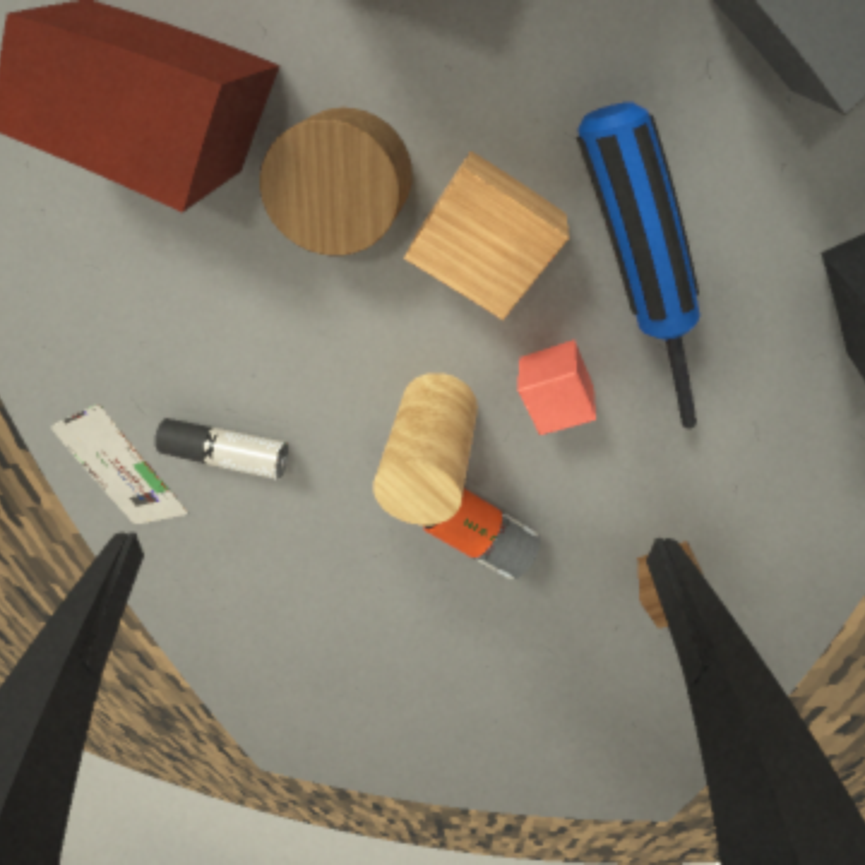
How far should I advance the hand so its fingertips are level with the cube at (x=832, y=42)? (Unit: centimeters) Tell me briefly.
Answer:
6.7 centimetres from the fingertips.
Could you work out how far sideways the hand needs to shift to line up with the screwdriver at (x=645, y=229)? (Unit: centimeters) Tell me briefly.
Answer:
Roughly 7.4 centimetres right for the screwdriver at (x=645, y=229).
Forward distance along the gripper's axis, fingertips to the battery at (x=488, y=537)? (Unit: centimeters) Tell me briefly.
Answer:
Looks like 11.1 centimetres.
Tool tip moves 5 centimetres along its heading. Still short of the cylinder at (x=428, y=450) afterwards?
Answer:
yes
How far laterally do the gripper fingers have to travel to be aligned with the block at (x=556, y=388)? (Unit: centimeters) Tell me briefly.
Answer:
Something like 5.7 centimetres right.
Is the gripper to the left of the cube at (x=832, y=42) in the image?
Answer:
yes
